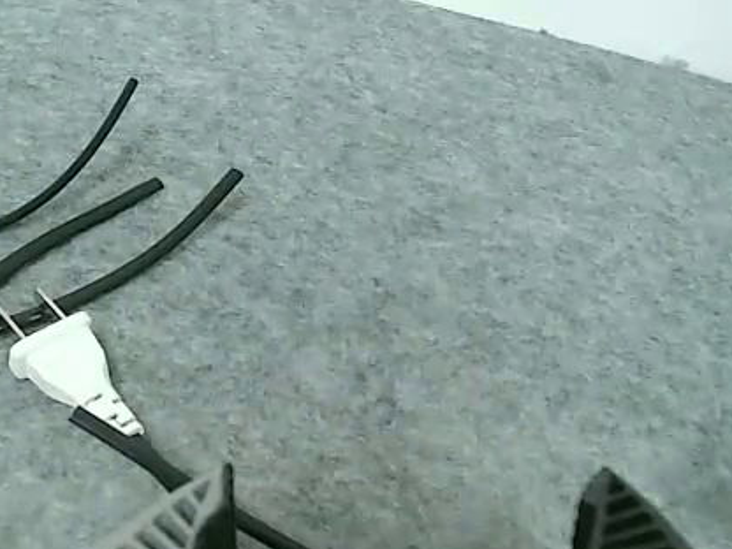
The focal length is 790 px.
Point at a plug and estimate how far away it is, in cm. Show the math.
Position in the image: (60, 358)
Opposite edges: (38, 386), (104, 354)
Span in the image = √((104 − 38)² + (386 − 354)²) = 73 px
Actual span ≈ 1.7 cm
Distance from the camera = focal length × actual span / span in the image = 790 × 1.7 / 73 = 18.4 cm
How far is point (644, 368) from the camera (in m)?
0.237
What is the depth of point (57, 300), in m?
0.202
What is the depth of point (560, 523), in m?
0.201
